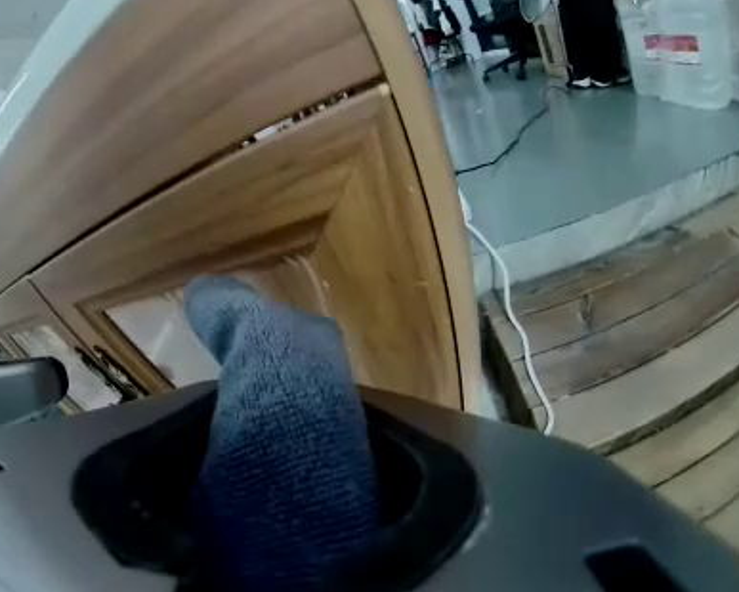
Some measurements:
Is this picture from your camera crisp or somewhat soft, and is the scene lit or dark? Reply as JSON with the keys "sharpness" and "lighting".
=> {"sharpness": "somewhat soft", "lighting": "lit"}
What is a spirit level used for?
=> A spirit level is used to check whether a surface is perfectly horizontal or vertical.
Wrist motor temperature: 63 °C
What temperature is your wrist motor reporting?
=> My wrist motor is reporting 63 °C.
What's the distance from my viewpoint to pixel (x=75, y=169) in centimetres? Just the number.
=> 8.3
which one is more distant the cloth at pixel (x=279, y=449) or pixel (x=463, y=258)
=> pixel (x=463, y=258)
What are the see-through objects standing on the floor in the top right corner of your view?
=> Large clear plastic containers
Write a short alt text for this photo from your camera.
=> A gripper holds a blue-grey cloth in front of a wooden cabinet, beside wooden planks and a grey floor.
